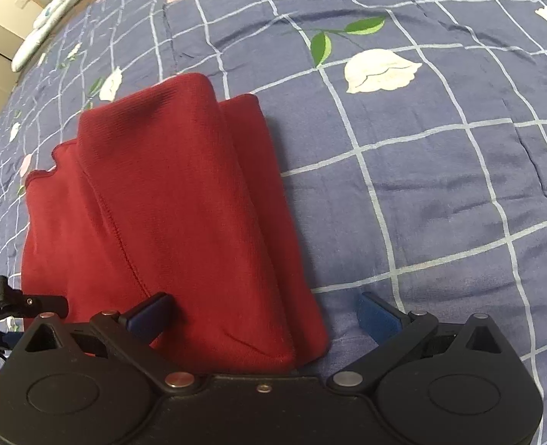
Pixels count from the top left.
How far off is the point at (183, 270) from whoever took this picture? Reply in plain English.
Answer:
The range from the camera to the point at (183, 270) is 0.126 m.
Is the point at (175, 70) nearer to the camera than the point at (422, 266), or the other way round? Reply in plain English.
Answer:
In the depth comparison of the point at (422, 266) and the point at (175, 70), the closer one is the point at (422, 266).
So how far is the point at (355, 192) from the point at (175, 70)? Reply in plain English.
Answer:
Measured point to point, the point at (355, 192) and the point at (175, 70) are 0.207 m apart.
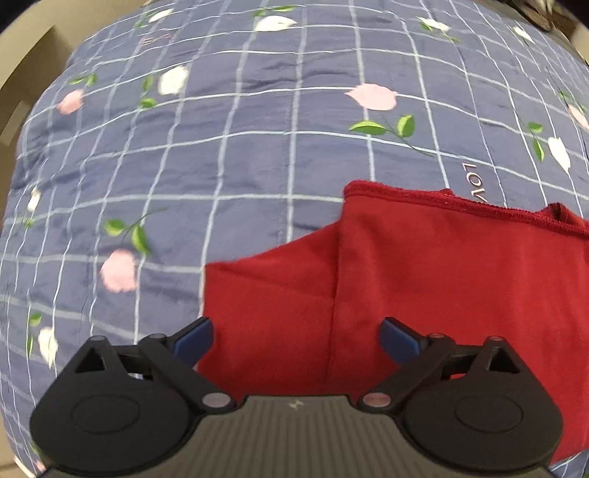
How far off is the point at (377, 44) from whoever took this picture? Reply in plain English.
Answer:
The range from the camera to the point at (377, 44) is 0.257 m.
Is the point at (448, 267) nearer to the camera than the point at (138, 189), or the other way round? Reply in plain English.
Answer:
In the depth comparison of the point at (138, 189) and the point at (448, 267), the closer one is the point at (448, 267).
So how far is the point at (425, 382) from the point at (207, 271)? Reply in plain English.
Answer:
Measured point to point, the point at (425, 382) and the point at (207, 271) are 0.169 m apart.
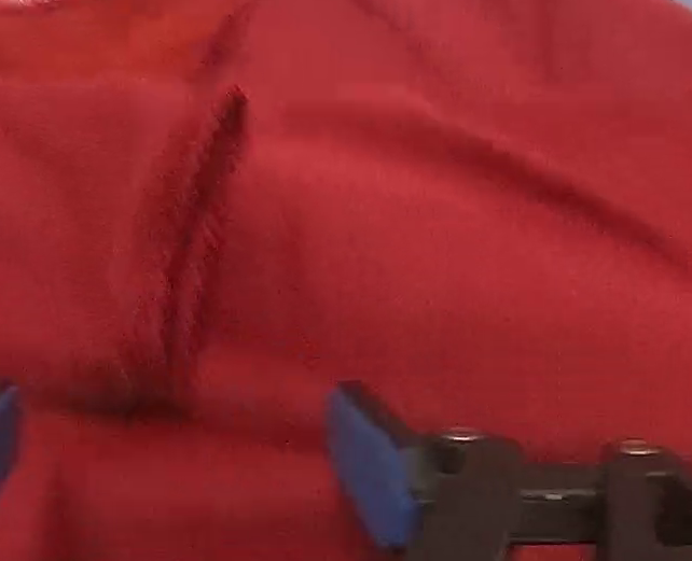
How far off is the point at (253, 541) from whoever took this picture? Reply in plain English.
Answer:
The range from the camera to the point at (253, 541) is 0.185 m.
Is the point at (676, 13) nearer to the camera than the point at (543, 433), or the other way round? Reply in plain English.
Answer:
In the depth comparison of the point at (543, 433) and the point at (676, 13), the closer one is the point at (543, 433).
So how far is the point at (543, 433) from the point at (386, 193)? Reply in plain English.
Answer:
Measured point to point, the point at (543, 433) and the point at (386, 193) are 0.074 m apart.
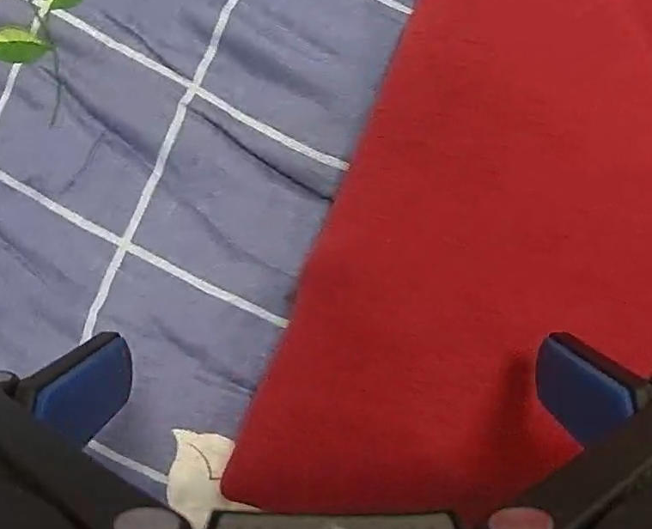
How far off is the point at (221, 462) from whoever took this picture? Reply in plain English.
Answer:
The range from the camera to the point at (221, 462) is 0.218 m.
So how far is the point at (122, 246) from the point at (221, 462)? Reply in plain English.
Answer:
Measured point to point, the point at (122, 246) and the point at (221, 462) are 0.085 m apart.
